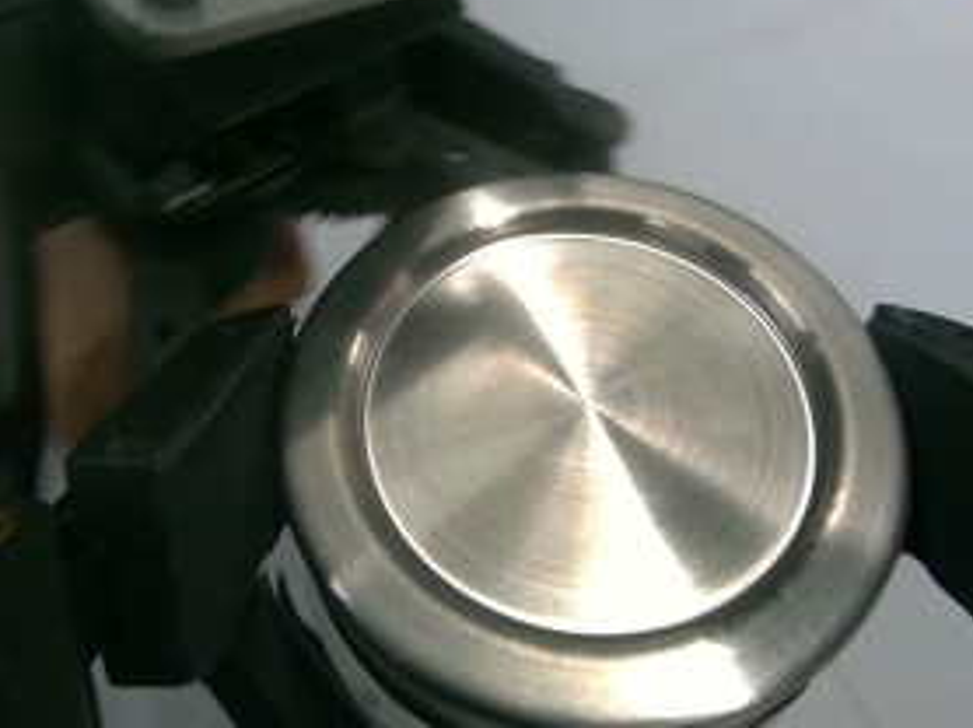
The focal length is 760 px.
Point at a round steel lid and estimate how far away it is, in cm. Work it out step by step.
Location: (596, 439)
Endpoints: (288, 449), (901, 449)
Size in pixels = 901 - 288 = 613 px
True size ≈ 6.5 cm
Depth = focal length * true size / size in pixels = 760 * 6.5 / 613 = 8.1 cm
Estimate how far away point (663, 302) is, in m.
0.09
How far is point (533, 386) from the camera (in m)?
0.09
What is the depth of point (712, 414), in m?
0.08
